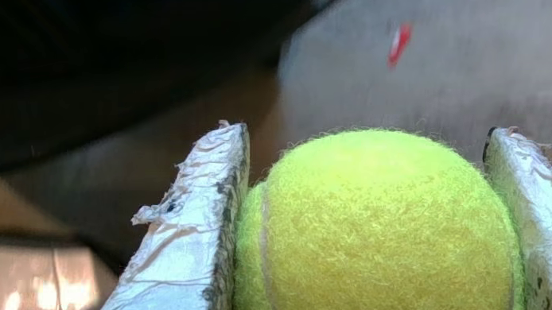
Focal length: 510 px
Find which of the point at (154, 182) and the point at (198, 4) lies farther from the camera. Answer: point at (154, 182)
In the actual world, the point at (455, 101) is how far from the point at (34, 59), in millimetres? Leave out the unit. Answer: 578
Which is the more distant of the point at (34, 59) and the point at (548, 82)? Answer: point at (548, 82)
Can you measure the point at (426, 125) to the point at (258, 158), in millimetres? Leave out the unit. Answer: 241
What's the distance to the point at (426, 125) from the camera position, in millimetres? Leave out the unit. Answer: 710
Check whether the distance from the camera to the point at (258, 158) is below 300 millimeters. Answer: nope
